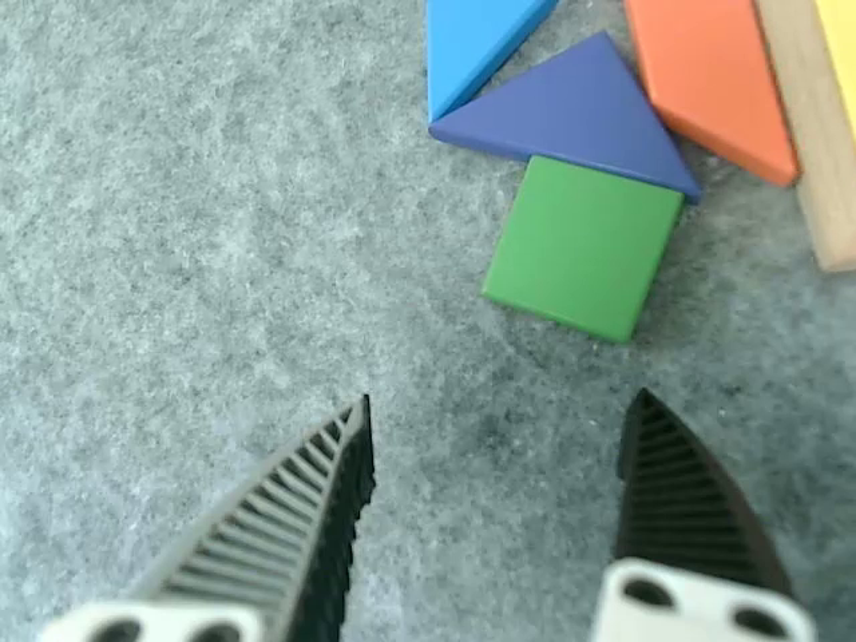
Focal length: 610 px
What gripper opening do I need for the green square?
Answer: About 3.0 centimetres
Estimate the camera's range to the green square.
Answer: About 12.3 centimetres
